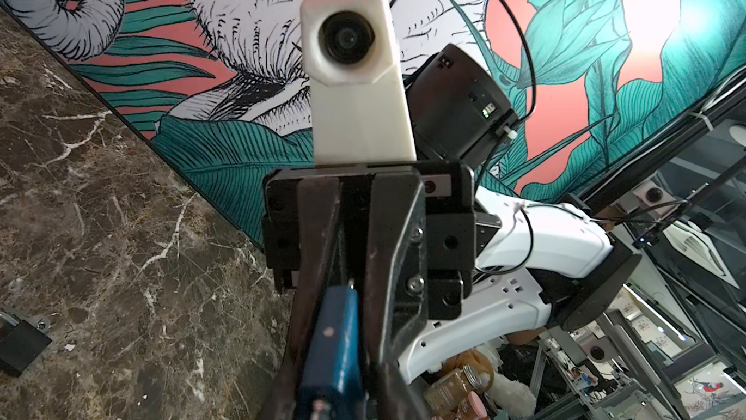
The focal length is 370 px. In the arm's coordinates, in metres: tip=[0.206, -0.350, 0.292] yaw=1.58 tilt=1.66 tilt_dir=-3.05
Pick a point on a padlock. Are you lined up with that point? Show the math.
Padlock: at (20, 346)
Going straight down, the gripper lands at: (331, 384)
Gap right in the picture ≈ -0.076 m
Gap up in the picture ≈ 0.158 m
Picture right, in the arm's axes = (cos(yaw), sin(yaw)) = (cos(1.58), sin(1.58)) = (-0.009, 1.000)
Picture up, in the arm's axes = (-sin(yaw), cos(yaw)) = (-1.000, -0.009)
Move = gap right × picture right + gap up × picture up = -0.076 × (-0.009, 1.000) + 0.158 × (-1.000, -0.009) = (-0.157, -0.077) m
Goal = tip + move = (0.206, -0.350) + (-0.157, -0.077) = (0.049, -0.427) m
Distance to move = √((-0.157)² + (-0.077)²) = 0.175 m
Lined up (within 0.02 m)? 0.175 ≥ 0.02, so no
